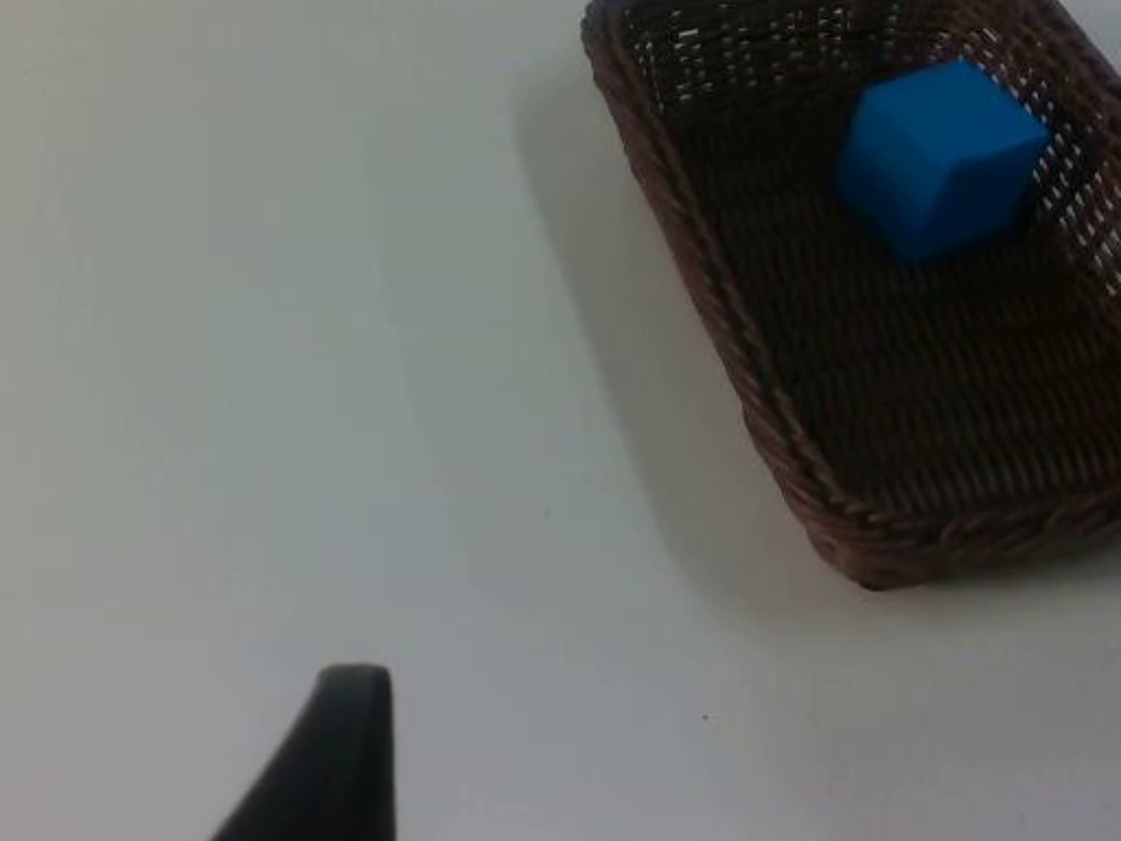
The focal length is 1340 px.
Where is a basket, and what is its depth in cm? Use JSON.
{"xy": [933, 406], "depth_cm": 49.1}
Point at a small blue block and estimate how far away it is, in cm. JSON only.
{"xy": [942, 152], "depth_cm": 49.8}
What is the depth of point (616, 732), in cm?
42.4
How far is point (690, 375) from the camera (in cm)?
51.8
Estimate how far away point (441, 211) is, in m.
0.585
